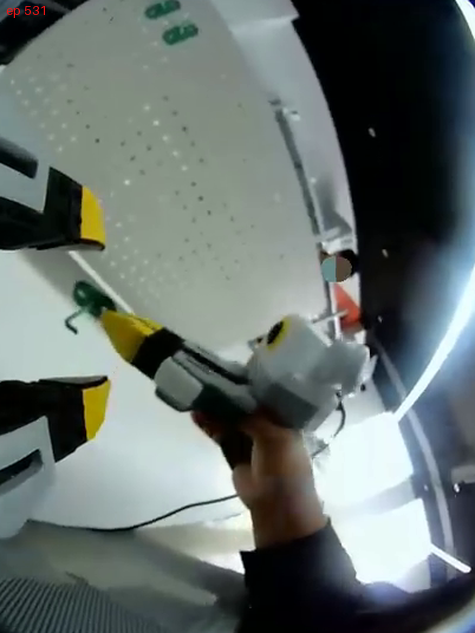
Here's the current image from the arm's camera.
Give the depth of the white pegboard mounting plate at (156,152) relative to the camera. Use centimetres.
The white pegboard mounting plate at (156,152) is at a depth of 26.2 cm.
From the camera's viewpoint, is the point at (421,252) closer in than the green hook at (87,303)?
No
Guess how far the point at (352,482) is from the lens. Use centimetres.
From the look of it, the point at (352,482) is 358.6 cm from the camera.
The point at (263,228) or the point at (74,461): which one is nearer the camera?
For the point at (263,228) versus the point at (74,461), closer to the camera is the point at (74,461).
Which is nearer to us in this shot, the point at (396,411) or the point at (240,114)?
Between the point at (396,411) and the point at (240,114), the one more in the foreground is the point at (240,114).
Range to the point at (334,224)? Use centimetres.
The distance from the camera to the point at (334,224) is 262.7 cm.
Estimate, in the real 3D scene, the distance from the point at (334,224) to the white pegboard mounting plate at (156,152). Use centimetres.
The distance separating the point at (334,224) and the white pegboard mounting plate at (156,152) is roughly 279.2 cm.
